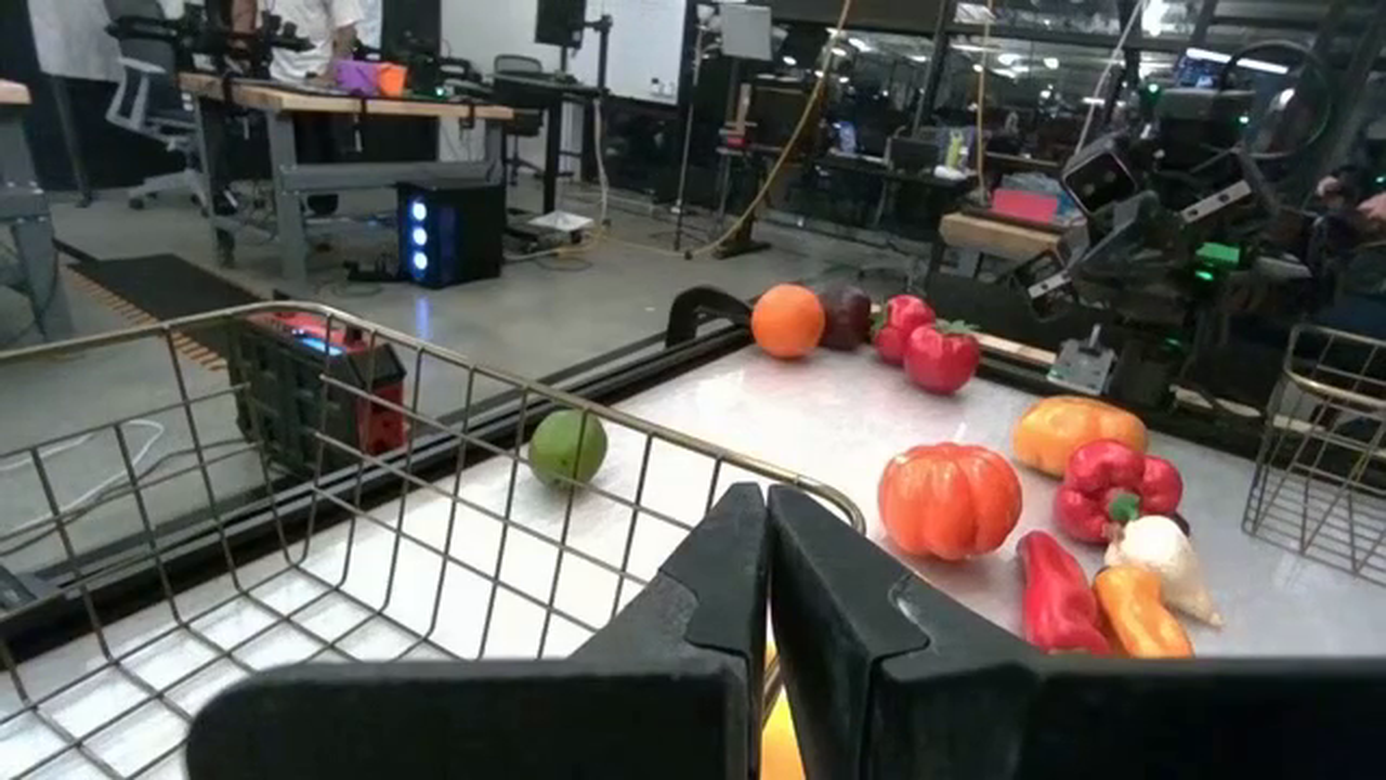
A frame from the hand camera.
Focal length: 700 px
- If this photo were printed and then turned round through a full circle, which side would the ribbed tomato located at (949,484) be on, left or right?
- Right.
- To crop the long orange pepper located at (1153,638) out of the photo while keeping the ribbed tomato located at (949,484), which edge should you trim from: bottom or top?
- Bottom.
